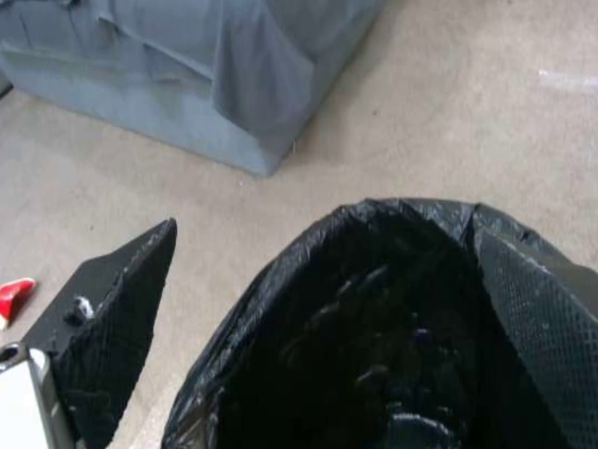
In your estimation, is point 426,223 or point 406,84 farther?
point 406,84

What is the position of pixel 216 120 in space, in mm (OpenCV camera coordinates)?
(-159, -149, 680)

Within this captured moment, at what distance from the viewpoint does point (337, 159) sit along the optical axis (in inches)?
27.26

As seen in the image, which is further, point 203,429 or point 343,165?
point 343,165

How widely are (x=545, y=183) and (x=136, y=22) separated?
27.42 inches

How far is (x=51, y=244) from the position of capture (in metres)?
0.811

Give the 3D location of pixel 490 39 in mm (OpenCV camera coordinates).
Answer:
(397, -288, 757)

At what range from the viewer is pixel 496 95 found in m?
0.665

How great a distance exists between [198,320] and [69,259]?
0.400 meters

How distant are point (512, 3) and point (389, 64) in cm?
28.4

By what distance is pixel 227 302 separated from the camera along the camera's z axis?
58.7cm

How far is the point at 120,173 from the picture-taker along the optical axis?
2.882ft

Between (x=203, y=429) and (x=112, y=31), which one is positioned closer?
(x=203, y=429)

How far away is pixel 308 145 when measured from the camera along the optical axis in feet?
2.420

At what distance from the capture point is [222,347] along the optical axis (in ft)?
0.795

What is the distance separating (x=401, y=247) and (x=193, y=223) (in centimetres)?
52.2

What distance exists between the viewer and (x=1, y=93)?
1.392 m
